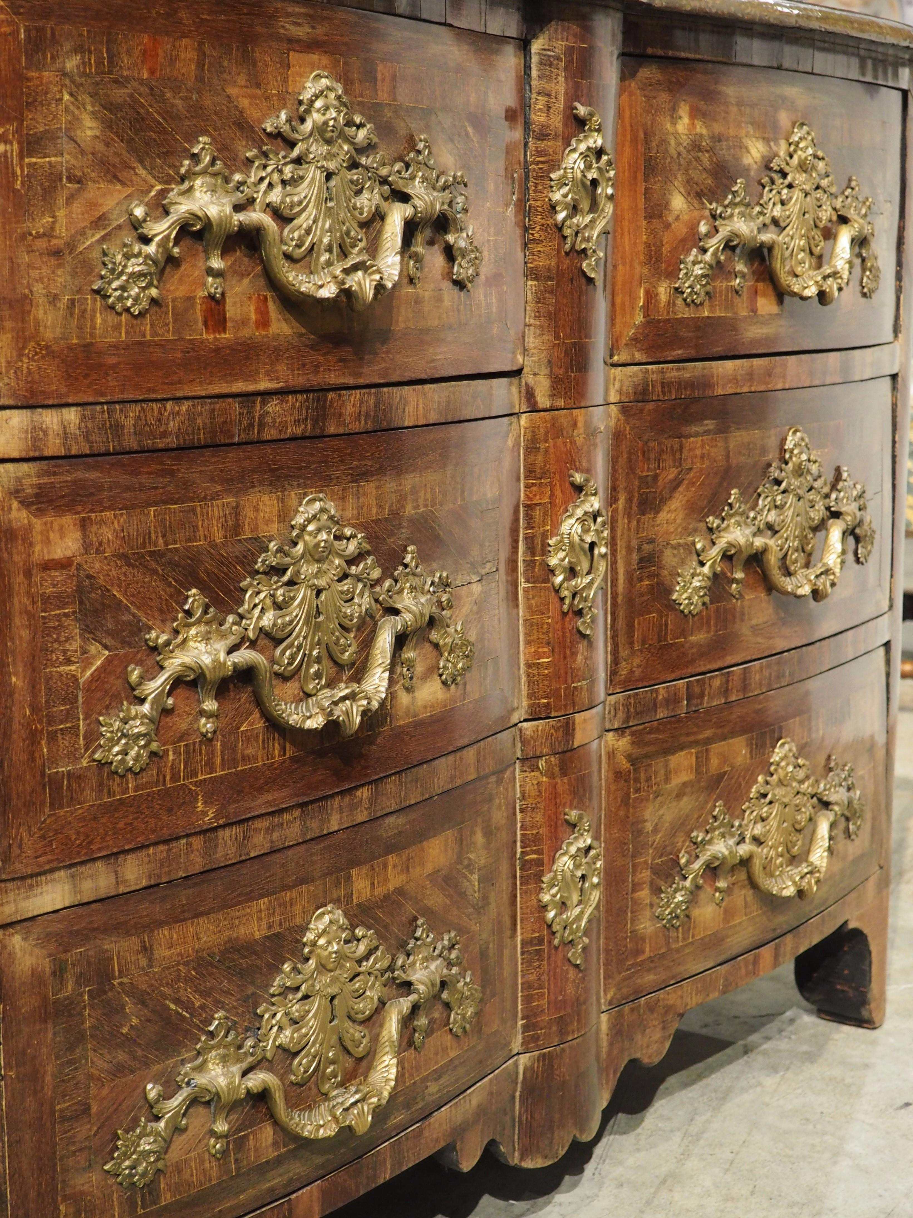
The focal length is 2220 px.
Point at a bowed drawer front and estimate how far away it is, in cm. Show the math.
Pixel: (739, 822)
Opposite edges: (603, 963), (885, 681)
Span in the image = sqrt((885 - 603)**2 + (963 - 681)**2) = 399 px
Physical span ~ 29.5 cm
Distance = focal length * physical span / span in the image = 2220 * 29.5 / 399 = 164.1 cm
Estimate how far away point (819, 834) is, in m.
1.704
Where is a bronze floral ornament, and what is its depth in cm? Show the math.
Pixel: (309, 203)
Opposite edges: (105, 247), (463, 189)
Span in the image = sqrt((463 - 105)**2 + (247 - 189)**2) = 363 px
Physical span ~ 20.2 cm
Distance = focal length * physical span / span in the image = 2220 * 20.2 / 363 = 123.5 cm
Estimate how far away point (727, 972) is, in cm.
166.3
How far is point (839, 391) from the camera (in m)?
1.666
